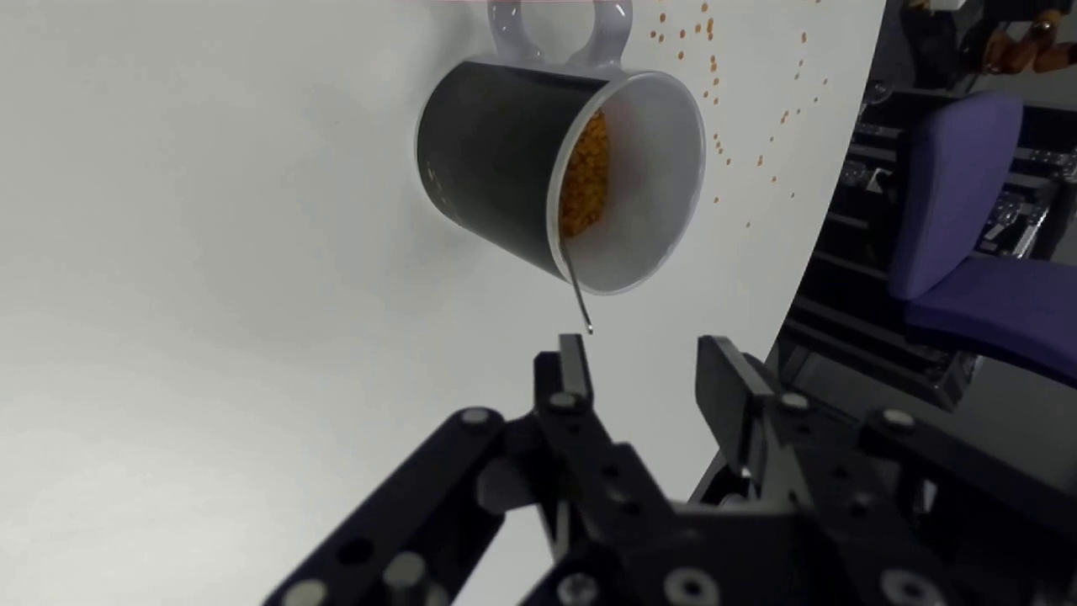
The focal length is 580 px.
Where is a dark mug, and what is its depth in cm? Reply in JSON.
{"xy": [510, 108], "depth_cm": 22.3}
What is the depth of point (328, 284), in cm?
26.6
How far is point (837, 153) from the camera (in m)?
0.549
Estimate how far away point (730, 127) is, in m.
0.424
